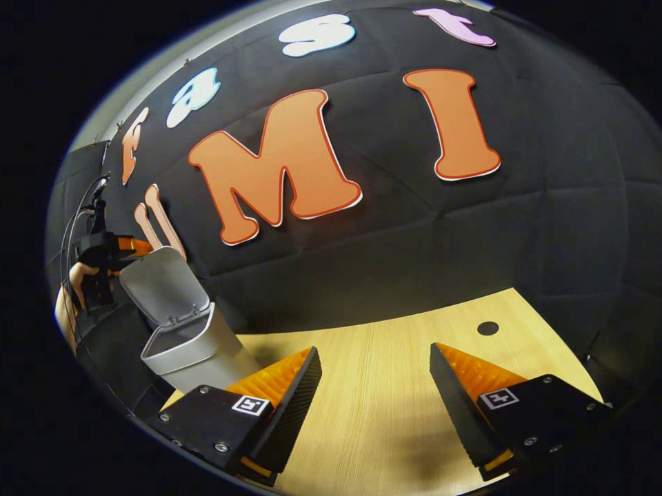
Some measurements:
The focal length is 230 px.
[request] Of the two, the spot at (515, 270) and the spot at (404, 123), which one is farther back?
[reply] the spot at (515, 270)
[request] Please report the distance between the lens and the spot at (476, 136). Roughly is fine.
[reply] about 14 in
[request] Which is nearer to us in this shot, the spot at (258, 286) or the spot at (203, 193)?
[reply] the spot at (203, 193)
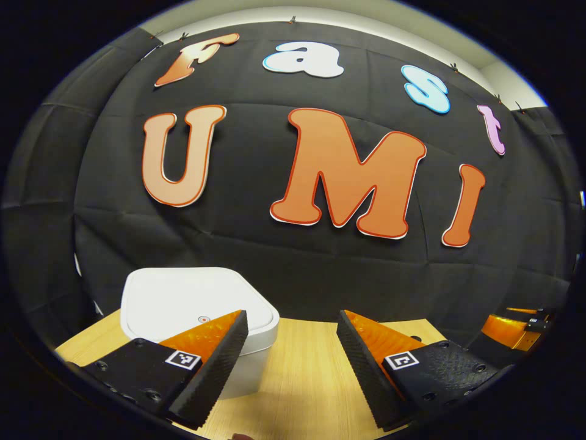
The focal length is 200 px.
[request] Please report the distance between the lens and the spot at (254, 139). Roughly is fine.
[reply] about 17 in
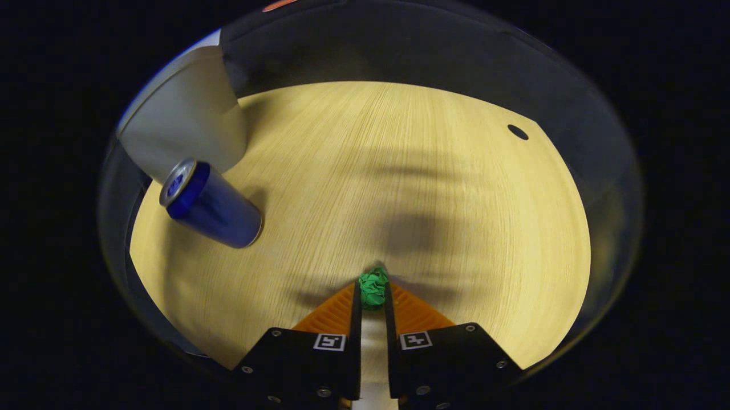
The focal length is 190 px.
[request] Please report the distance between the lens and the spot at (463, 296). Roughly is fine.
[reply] about 5 in
